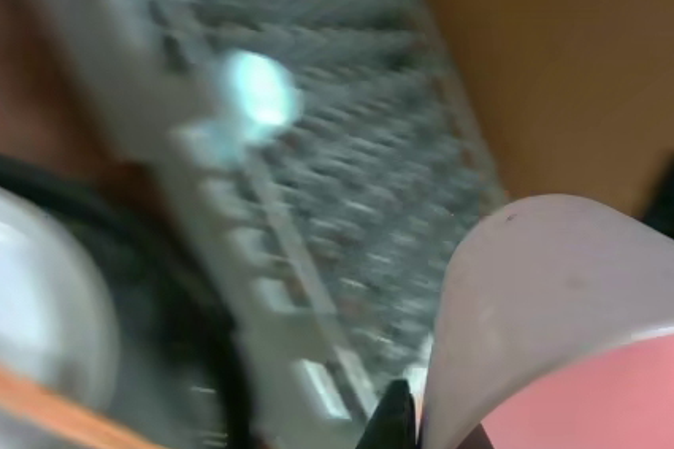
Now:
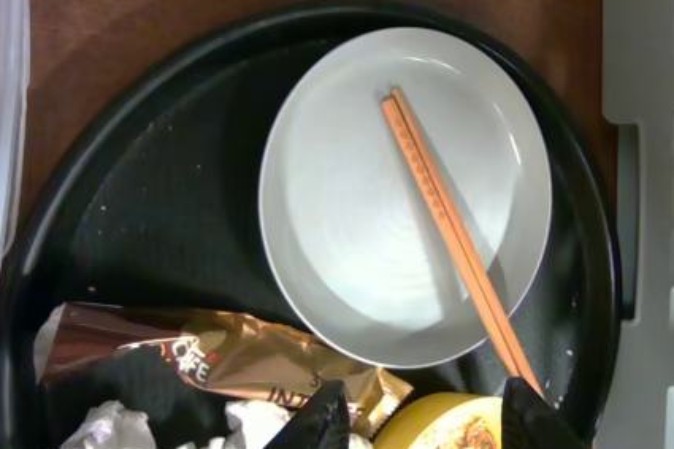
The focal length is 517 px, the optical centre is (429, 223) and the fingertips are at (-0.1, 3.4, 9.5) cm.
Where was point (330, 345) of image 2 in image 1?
out of view
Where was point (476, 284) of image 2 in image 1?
[44, 413]
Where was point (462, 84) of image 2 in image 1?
out of view
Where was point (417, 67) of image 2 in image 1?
out of view
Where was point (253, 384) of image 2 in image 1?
out of view
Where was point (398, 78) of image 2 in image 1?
out of view
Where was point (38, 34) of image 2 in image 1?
out of view
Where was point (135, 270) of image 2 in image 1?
out of view
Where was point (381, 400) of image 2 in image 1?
out of view
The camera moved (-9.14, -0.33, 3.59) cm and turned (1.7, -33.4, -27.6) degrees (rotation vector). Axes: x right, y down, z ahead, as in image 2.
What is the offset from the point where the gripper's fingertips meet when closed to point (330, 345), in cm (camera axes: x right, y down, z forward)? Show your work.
Same point in image 1: out of view, so can't triangulate
Depth by eye ~ 25.9 cm
Right of the camera = (x - centre x) * depth / focal length = (330 - 429) * 25.9 / 517 = -5.0 cm
Down from the camera = (y - centre y) * depth / focal length = (345 - 223) * 25.9 / 517 = 6.1 cm
From the fingertips = (right, down, depth) - fingertips = (-5.0, 6.1, 25.9) - (-0.1, 3.4, 9.5) = (-4.9, 2.7, 16.4) cm
Between the fingers? no
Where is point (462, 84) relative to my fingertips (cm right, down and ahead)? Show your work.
Same point in image 1: out of view, so can't triangulate
Depth by eye ~ 31.3 cm
Right of the camera = (x - centre x) * depth / focal length = (462 - 429) * 31.3 / 517 = 2.0 cm
Down from the camera = (y - centre y) * depth / focal length = (84 - 223) * 31.3 / 517 = -8.4 cm
From the fingertips = (right, down, depth) - fingertips = (2.0, -8.4, 31.3) - (-0.1, 3.4, 9.5) = (2.1, -11.8, 21.8) cm
Between the fingers? no
